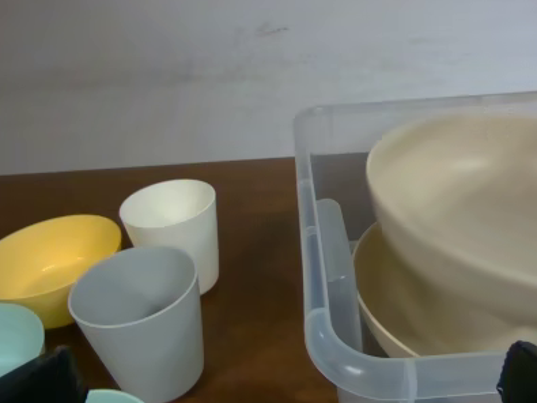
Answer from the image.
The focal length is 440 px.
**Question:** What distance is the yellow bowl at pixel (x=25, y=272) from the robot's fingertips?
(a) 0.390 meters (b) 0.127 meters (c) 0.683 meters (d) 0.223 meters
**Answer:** a

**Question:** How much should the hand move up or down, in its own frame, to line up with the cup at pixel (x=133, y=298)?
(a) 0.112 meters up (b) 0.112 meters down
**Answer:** b

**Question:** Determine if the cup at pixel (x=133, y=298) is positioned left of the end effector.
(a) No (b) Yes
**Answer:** b

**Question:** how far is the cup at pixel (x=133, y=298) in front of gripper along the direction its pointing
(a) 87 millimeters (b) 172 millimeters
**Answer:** b

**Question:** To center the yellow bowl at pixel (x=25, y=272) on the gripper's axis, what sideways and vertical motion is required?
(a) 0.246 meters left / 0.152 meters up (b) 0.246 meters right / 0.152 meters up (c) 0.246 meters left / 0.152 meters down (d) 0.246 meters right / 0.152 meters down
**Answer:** c

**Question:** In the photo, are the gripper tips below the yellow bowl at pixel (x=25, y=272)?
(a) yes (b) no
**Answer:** a

